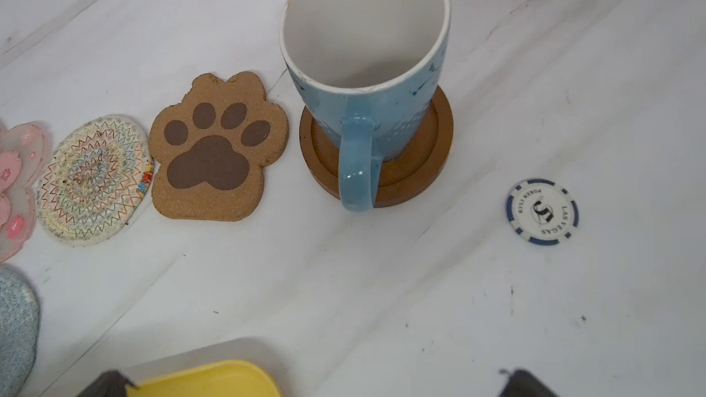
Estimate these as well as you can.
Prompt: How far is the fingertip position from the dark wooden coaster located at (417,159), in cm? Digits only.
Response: 19.1

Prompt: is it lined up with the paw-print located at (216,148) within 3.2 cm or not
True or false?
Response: false

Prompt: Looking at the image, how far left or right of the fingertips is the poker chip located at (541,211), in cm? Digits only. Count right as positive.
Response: 14.7

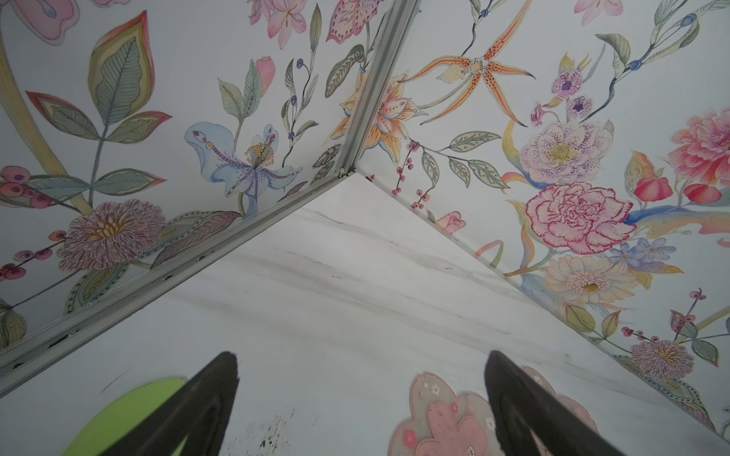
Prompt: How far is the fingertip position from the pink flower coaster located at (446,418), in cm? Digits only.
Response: 27.3

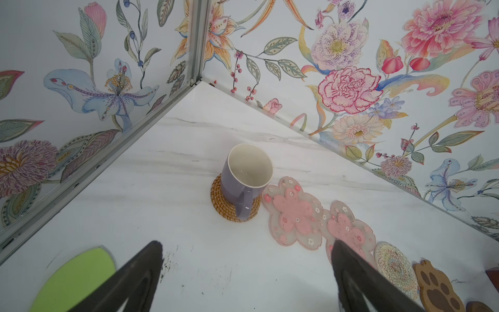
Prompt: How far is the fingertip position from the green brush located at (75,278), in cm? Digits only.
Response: 26.9

